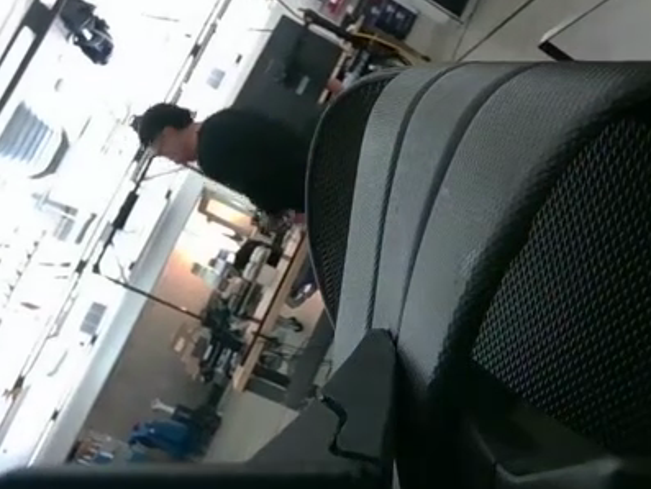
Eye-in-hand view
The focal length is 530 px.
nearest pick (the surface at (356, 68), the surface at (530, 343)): the surface at (530, 343)
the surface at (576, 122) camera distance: 69 mm
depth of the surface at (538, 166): 70 mm
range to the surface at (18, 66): 2432 mm
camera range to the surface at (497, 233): 72 mm
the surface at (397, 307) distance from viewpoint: 99 mm
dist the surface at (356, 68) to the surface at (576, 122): 3323 mm
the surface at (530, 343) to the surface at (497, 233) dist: 72 mm
